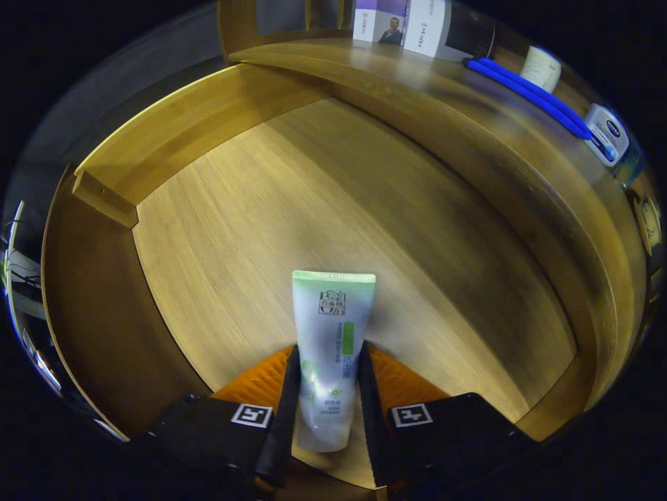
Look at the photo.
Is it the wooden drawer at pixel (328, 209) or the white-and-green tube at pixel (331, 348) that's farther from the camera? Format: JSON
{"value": "wooden drawer"}
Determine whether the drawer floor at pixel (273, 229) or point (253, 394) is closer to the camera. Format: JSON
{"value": "point (253, 394)"}
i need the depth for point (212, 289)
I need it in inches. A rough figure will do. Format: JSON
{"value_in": 6}
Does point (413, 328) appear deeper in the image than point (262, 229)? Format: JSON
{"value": false}
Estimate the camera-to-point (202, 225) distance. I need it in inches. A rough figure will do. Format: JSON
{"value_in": 7}
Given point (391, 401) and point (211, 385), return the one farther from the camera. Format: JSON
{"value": "point (211, 385)"}
